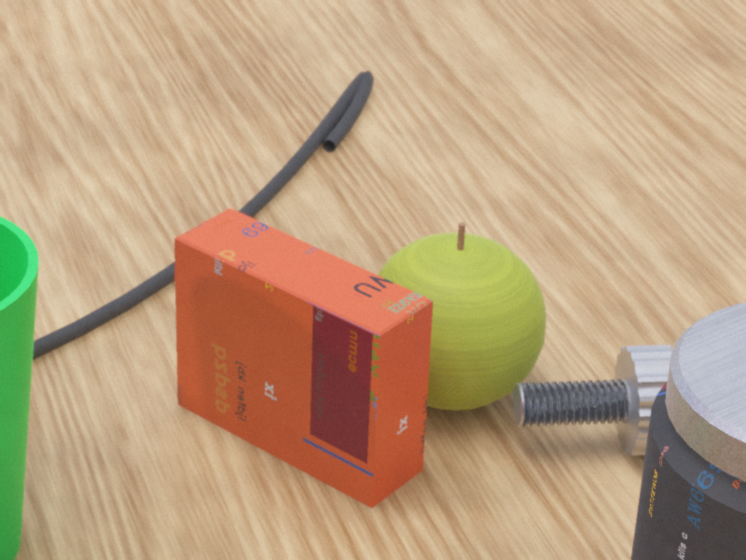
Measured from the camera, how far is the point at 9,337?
57.1 centimetres

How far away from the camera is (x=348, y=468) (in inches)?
25.85

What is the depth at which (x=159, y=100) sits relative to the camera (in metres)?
0.908

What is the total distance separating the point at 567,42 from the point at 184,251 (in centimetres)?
36.7

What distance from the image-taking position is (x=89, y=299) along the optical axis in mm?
762

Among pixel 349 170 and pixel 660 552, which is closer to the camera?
pixel 660 552

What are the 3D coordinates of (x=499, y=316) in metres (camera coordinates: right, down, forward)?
(0.043, 0.013, 0.674)

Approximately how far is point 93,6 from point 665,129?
11.77 inches

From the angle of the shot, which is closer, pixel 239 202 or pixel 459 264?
pixel 459 264

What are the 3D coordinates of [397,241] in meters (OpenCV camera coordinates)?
(0.010, -0.016, 0.808)

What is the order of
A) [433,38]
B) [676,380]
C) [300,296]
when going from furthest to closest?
[433,38] → [300,296] → [676,380]

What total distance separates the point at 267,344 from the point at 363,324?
0.154ft

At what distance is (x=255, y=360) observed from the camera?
665mm

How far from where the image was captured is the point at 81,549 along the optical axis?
2.084ft

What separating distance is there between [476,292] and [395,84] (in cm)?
27.6

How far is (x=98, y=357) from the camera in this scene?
0.728 metres

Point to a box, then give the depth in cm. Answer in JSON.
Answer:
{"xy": [302, 355], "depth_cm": 64.8}

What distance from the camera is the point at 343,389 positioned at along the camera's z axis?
642mm
